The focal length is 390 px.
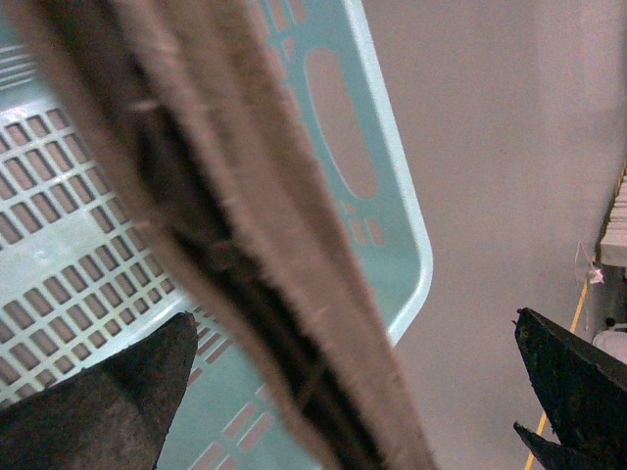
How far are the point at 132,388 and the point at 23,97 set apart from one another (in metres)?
0.279

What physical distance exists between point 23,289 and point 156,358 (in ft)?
0.847

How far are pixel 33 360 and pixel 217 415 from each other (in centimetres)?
14.6

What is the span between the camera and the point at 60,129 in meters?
0.282

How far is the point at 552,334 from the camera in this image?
0.279ft

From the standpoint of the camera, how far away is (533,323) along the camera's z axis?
0.300ft

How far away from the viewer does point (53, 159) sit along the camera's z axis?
281 mm

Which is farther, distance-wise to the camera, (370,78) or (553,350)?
(370,78)

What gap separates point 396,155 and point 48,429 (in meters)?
0.243

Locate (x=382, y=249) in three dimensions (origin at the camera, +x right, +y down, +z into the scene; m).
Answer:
(0.056, 0.007, 0.318)

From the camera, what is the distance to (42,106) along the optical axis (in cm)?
27.3

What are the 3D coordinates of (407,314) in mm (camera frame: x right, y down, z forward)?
(69, 55, 288)

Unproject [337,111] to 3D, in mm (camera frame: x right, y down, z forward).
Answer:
(17, -91, 275)

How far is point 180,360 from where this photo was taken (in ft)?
0.297

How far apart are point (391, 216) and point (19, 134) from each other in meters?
0.268

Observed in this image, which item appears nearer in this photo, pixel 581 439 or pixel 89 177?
pixel 581 439

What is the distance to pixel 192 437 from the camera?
247 millimetres

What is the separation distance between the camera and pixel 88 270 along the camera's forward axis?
30.3cm

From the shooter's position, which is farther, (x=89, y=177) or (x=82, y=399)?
(x=89, y=177)

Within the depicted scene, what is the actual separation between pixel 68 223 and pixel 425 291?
0.276 metres

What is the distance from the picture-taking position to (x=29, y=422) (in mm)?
62
